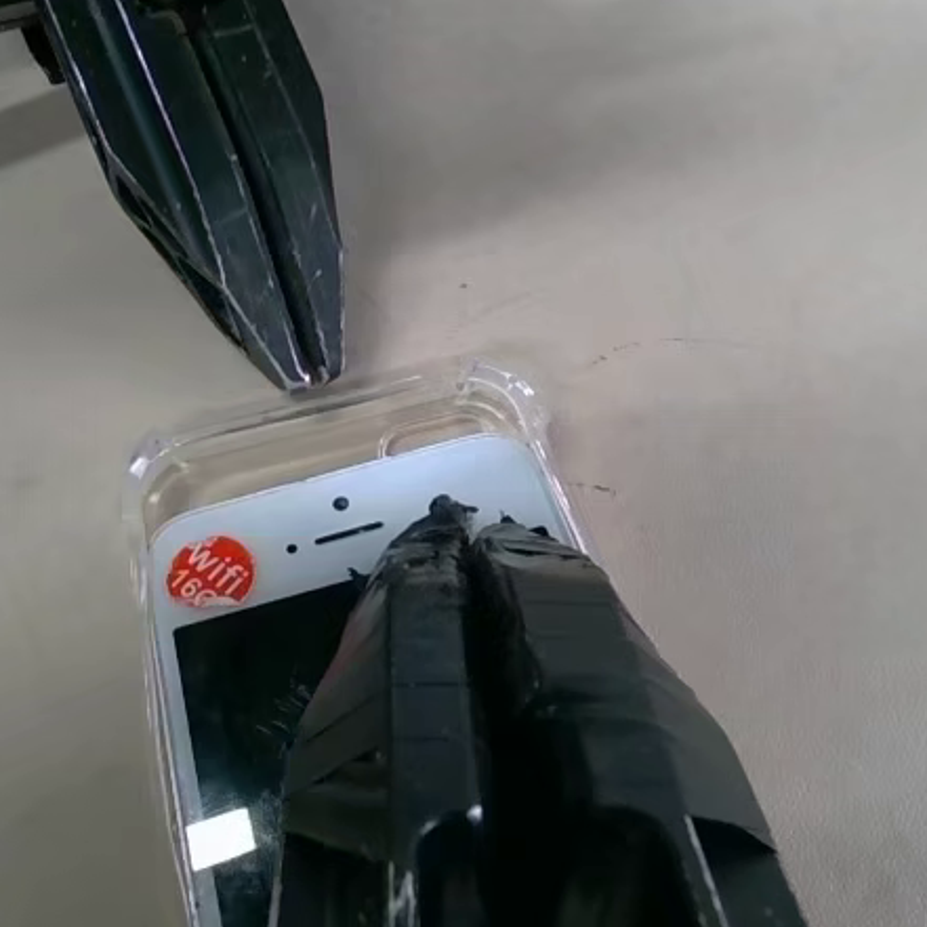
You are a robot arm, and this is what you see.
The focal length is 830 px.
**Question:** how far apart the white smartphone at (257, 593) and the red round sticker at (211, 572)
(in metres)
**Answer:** About 0.006 m

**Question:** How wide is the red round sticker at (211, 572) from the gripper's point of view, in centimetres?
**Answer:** About 1.0 cm

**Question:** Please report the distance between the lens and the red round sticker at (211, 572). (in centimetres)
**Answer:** About 10.0 cm

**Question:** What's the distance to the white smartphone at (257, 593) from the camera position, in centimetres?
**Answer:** About 10.0 cm

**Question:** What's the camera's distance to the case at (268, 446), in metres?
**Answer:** About 0.116 m

